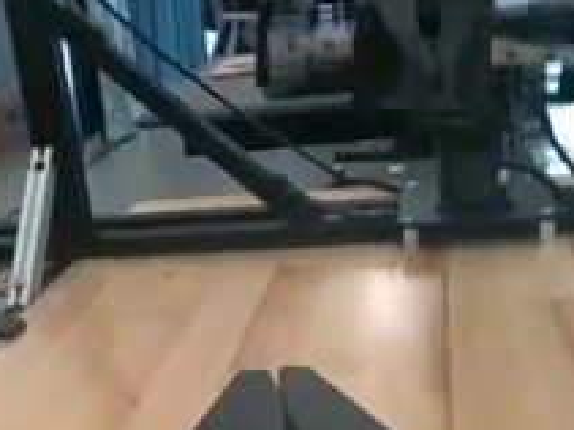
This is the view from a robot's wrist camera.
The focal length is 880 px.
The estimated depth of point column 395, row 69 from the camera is 19 inches.
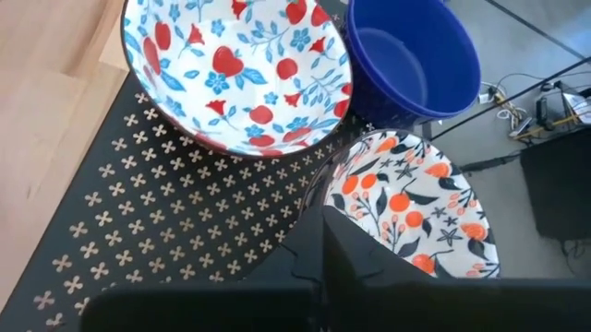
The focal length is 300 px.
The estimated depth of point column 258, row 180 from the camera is 7 inches.
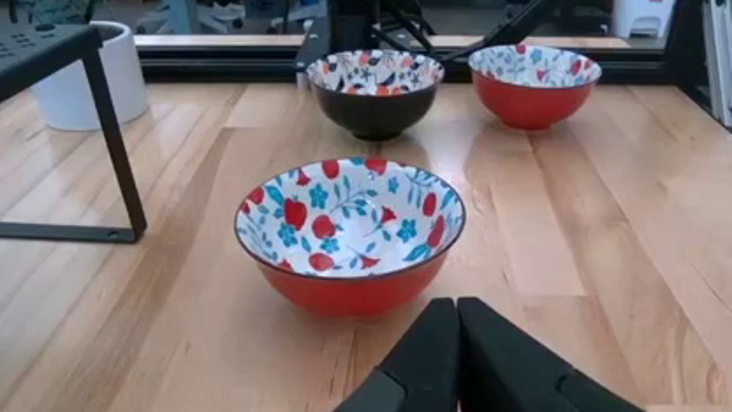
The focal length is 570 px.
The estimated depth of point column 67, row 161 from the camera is 19 inches.
